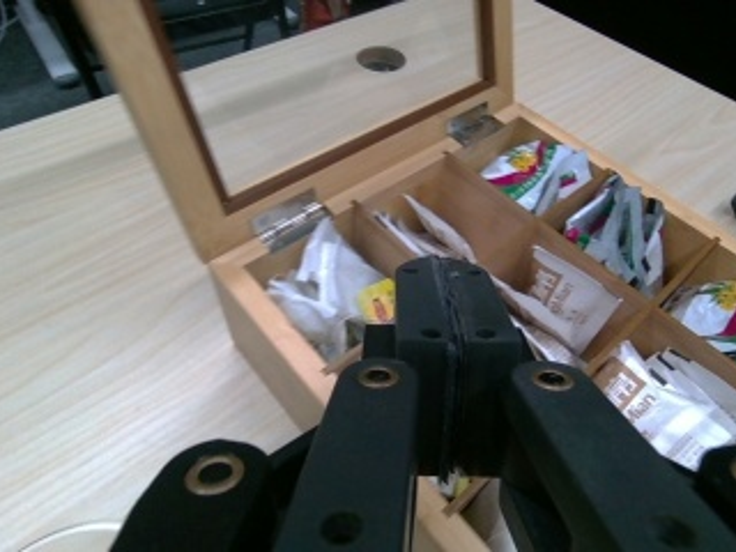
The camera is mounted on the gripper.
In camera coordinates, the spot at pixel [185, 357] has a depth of 11.5 in.
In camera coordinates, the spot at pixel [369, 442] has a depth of 2.4 in.
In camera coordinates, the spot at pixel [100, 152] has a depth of 15.7 in.
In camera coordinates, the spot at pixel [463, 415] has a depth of 3.3 in.
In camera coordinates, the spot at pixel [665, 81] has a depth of 19.4 in.
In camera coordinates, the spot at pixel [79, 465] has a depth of 10.0 in.
